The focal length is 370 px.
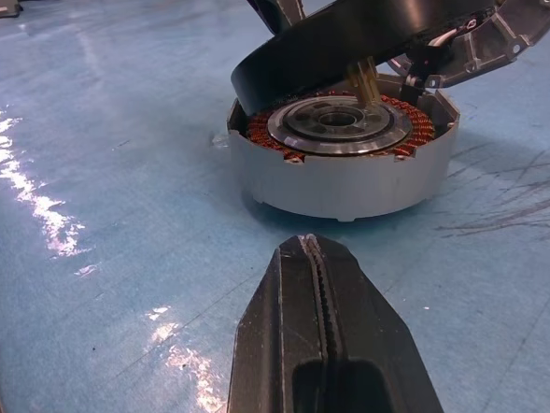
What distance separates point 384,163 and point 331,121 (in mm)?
45

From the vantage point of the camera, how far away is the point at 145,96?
0.300 metres

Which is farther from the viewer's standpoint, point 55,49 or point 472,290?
point 55,49

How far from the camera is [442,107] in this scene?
164 mm

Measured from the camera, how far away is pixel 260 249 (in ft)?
0.494

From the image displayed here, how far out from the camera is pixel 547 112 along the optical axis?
0.223m

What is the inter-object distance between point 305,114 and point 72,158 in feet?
0.502

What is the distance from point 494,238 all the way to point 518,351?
0.159ft

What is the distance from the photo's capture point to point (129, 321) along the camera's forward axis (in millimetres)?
129

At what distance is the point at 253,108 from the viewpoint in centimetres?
13.0

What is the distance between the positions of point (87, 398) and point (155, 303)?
0.120 ft

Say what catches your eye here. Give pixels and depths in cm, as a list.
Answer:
- motor housing (343,182): 13.4 cm

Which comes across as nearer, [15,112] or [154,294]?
[154,294]

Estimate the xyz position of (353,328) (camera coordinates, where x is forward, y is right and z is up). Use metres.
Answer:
(0.064, 0.014, -0.021)

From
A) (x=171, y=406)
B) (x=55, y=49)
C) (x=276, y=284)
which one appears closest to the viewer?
(x=276, y=284)

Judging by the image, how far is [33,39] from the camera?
0.495m

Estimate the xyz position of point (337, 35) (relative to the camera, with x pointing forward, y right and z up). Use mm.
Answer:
(94, 16, 43)

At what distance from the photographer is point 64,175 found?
212 millimetres
